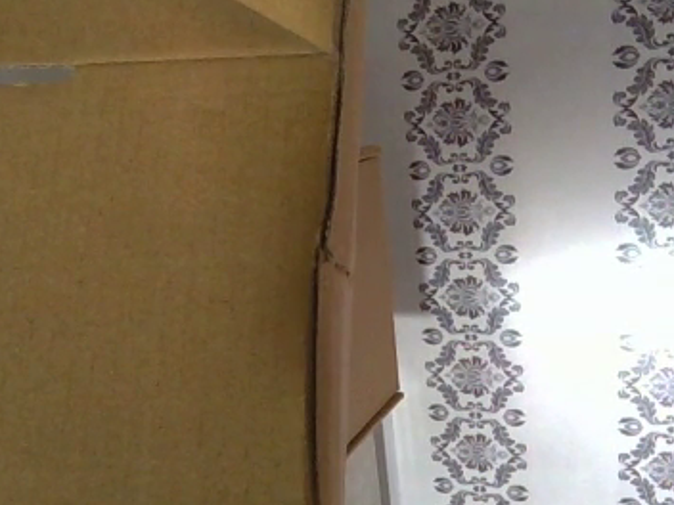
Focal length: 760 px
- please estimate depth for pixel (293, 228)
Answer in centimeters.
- Approx. 13.4 centimeters.
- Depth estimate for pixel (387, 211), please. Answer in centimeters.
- Approx. 53.4 centimeters.
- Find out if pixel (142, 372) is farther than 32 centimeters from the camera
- No.
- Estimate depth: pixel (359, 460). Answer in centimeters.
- Approx. 52.6 centimeters.
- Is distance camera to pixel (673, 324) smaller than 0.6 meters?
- Yes.
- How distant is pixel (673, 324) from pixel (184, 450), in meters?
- Approx. 0.425 meters.
